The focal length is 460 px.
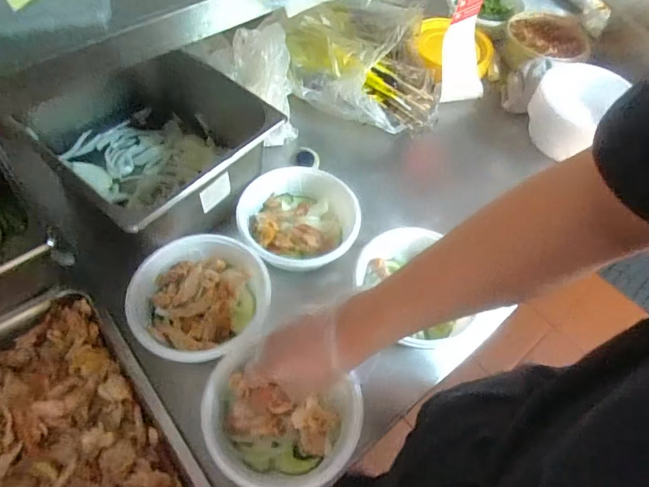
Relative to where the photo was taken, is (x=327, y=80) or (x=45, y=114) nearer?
(x=45, y=114)

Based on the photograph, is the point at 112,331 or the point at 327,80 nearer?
the point at 112,331

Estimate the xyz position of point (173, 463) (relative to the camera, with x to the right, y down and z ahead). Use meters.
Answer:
(-0.161, 0.235, 0.494)

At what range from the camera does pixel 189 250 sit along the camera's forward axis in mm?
617

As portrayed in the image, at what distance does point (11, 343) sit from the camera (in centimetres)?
53.8

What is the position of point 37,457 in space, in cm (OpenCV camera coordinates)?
(-29.7, 22.2, 47.8)

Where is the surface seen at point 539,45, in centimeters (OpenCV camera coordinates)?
(42.6, -39.3, 91.7)

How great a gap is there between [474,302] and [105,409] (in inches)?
16.49

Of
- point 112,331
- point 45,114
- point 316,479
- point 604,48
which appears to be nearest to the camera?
point 316,479

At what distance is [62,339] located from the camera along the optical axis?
55.1 cm

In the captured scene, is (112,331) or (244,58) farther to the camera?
(244,58)

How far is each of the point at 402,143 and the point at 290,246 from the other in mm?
314

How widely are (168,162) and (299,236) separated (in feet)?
0.846

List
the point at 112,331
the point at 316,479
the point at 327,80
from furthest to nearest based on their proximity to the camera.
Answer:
the point at 327,80, the point at 112,331, the point at 316,479

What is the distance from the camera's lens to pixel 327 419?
0.535 meters

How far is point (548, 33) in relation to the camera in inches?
37.66

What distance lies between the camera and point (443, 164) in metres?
0.813

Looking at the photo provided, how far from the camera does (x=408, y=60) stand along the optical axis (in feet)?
2.883

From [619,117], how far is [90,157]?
0.713m

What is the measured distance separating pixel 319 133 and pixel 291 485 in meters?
0.555

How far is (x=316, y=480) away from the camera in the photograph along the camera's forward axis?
473mm

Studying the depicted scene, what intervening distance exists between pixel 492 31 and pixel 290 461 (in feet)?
3.028

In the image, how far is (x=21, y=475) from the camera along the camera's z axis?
0.463 meters
